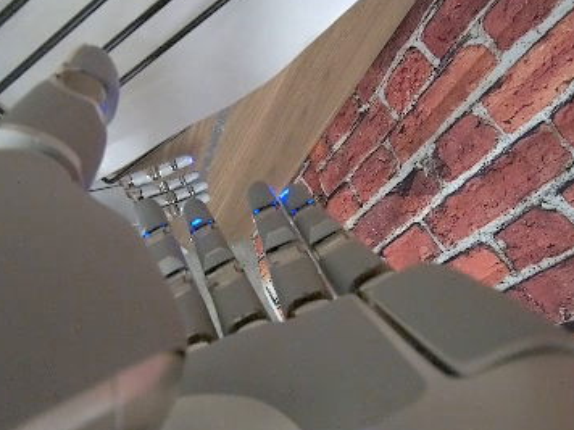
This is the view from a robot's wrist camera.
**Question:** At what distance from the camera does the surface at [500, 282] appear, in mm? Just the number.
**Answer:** 558

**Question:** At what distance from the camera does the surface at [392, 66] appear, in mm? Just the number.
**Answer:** 640

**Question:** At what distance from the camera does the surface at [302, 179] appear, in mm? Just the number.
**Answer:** 862

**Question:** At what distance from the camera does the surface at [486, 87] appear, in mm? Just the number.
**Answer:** 531

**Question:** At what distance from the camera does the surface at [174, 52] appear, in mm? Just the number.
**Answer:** 182

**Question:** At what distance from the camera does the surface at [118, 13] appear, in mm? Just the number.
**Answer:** 173

